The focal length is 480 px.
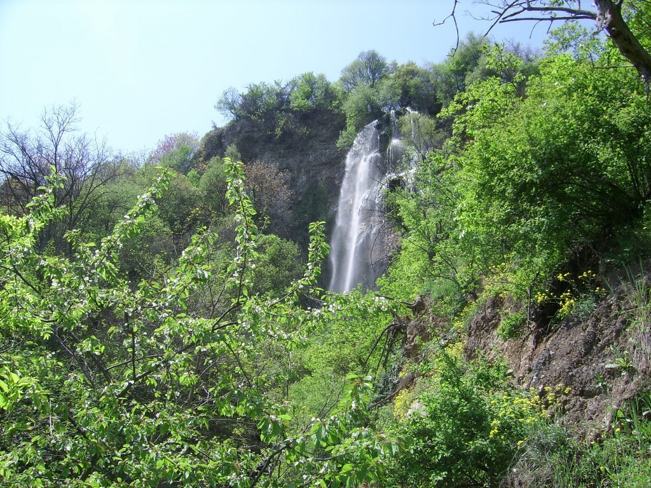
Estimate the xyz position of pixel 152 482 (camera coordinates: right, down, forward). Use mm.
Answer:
(-1504, 2080, 4148)

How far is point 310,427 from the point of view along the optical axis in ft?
15.7

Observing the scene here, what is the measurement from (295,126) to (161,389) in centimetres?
4147

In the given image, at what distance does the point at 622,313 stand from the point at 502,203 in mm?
2418

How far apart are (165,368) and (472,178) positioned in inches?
322

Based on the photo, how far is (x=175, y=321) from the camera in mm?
4836

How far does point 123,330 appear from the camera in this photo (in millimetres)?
5301

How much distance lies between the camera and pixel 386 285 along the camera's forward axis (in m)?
19.2

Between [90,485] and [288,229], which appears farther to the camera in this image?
[288,229]

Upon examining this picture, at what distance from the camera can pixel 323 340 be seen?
1734 cm

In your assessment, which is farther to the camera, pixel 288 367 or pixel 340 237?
pixel 340 237

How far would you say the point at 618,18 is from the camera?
5.01 metres

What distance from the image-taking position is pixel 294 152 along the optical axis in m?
47.8

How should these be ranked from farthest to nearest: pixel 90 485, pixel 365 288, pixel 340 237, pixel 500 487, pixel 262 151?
pixel 262 151 → pixel 340 237 → pixel 365 288 → pixel 500 487 → pixel 90 485

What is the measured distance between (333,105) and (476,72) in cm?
1683

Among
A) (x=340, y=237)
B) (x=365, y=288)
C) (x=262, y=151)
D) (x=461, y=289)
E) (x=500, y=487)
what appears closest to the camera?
(x=500, y=487)

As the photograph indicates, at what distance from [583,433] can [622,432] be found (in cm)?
46

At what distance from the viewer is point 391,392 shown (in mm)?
11711

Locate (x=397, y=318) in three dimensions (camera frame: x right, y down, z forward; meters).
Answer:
(2.01, 2.10, 13.38)

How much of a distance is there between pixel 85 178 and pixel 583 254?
77.7 feet

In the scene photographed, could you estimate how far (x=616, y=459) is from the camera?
165 inches

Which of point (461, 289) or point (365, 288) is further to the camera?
point (365, 288)

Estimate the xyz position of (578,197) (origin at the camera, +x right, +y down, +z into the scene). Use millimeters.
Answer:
(3768, -687, 7098)
